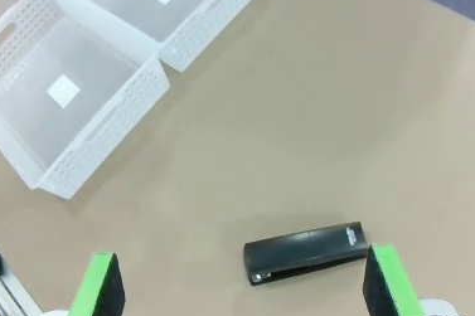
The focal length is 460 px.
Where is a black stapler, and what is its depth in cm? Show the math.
Pixel: (306, 251)
Opposite edges: (244, 266), (364, 236)
Size in pixels = sqrt((364 - 244)^2 + (266 - 236)^2) = 124 px
Actual size: about 11.4 cm
Depth = focal length * actual size / size in pixels = 460 * 11.4 / 124 = 42.3 cm
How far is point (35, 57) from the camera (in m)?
0.662
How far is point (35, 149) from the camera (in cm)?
58.2
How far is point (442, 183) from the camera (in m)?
0.437
